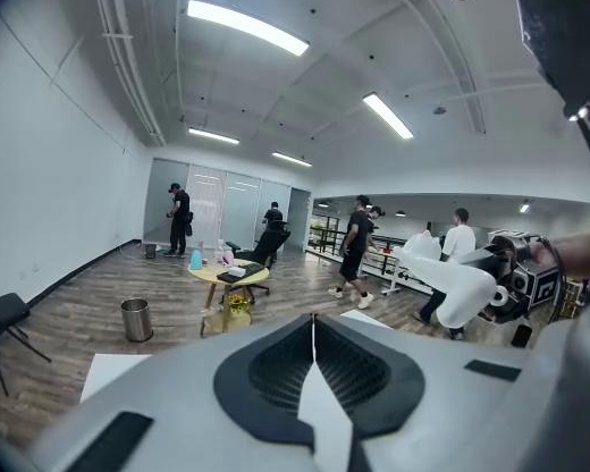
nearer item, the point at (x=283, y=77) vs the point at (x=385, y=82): The point at (x=385, y=82)
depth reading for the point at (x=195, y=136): 13.7 ft
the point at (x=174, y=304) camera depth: 5.7 ft
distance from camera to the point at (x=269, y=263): 7.5 ft
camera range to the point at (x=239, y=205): 16.9 ft
